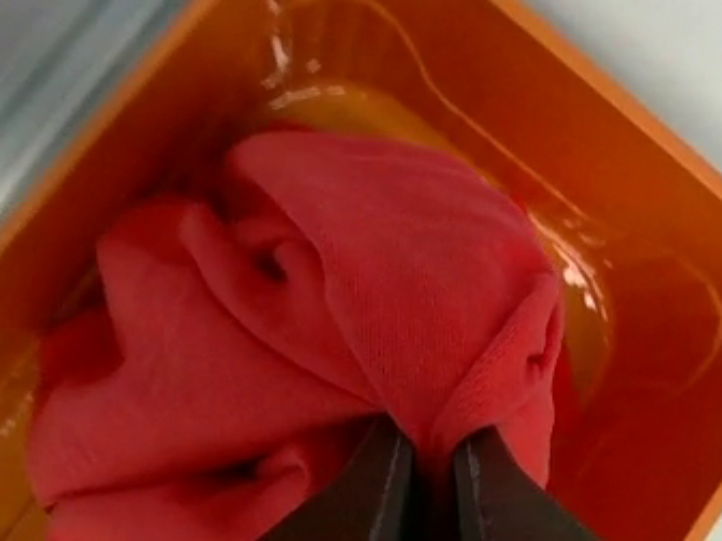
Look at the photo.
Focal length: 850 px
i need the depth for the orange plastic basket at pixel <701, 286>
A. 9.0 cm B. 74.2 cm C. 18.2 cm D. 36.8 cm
D.
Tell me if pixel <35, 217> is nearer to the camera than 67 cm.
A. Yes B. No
A.
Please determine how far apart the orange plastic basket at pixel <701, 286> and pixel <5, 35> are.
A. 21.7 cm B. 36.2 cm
B.
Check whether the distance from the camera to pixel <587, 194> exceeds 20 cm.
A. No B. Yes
B.
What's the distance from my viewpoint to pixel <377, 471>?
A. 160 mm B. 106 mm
B.
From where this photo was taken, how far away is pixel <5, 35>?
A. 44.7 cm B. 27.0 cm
A.
